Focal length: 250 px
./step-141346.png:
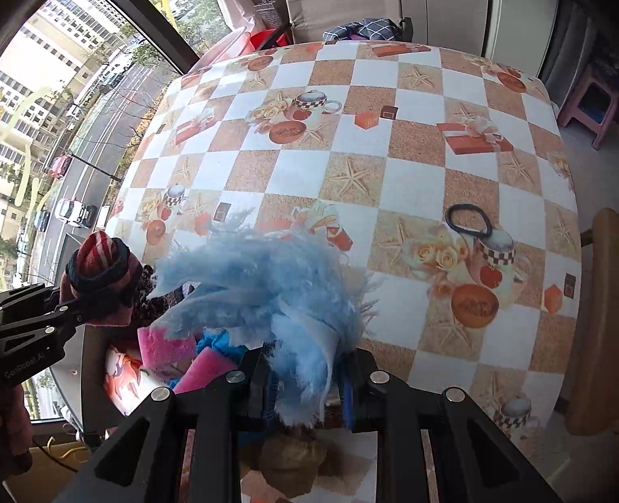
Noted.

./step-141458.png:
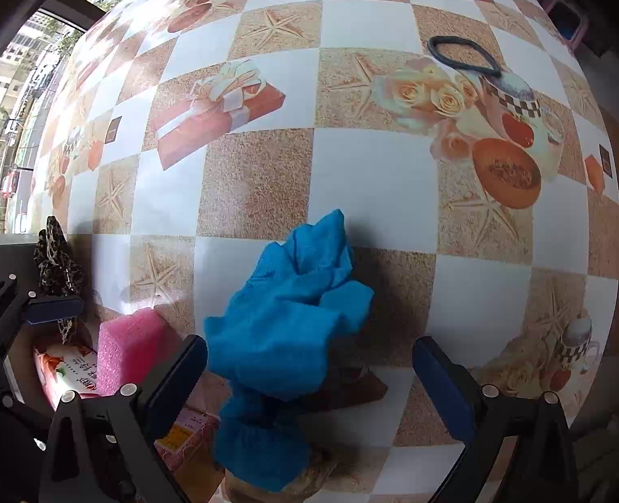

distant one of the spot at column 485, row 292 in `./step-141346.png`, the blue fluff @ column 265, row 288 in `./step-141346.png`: The spot at column 485, row 292 in `./step-141346.png`
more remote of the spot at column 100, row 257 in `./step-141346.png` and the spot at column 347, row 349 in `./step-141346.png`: The spot at column 100, row 257 in `./step-141346.png`
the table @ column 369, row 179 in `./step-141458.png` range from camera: 14.2 cm
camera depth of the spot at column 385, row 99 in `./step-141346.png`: 26.9 cm
